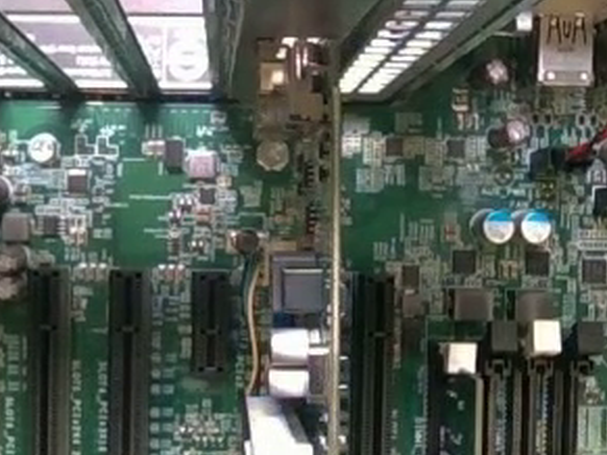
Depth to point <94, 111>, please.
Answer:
20.6 centimetres
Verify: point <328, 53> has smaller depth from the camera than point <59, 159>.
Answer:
yes
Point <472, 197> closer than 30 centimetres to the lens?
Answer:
yes
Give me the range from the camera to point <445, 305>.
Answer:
21.4 centimetres
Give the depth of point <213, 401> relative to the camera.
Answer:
20.9 centimetres
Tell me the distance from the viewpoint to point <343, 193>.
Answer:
21.2 centimetres
